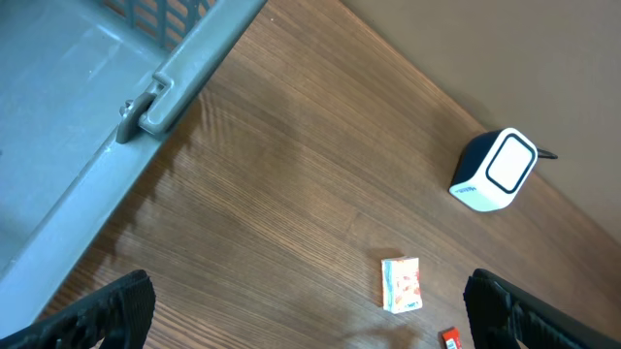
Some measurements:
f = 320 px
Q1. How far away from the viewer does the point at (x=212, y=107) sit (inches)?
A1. Around 15.9 in.

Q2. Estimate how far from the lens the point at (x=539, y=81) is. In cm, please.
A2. Close to 46.8 cm.

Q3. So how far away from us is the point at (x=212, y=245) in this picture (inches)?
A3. I'd estimate 15.0 in.

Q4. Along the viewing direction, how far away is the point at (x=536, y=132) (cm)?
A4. Looks like 55.1 cm.

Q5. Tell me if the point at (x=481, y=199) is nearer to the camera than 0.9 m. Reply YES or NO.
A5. YES

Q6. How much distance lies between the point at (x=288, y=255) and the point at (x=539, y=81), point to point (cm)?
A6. Straight line: 44.8 cm.

